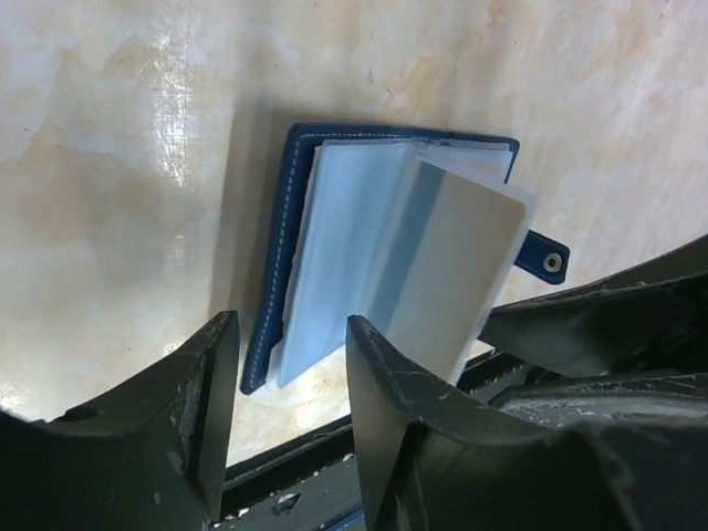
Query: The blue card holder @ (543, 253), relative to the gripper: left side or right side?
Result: The blue card holder @ (543, 253)? right.
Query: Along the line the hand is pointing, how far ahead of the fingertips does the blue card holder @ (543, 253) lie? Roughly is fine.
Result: The blue card holder @ (543, 253) is 7 centimetres ahead.
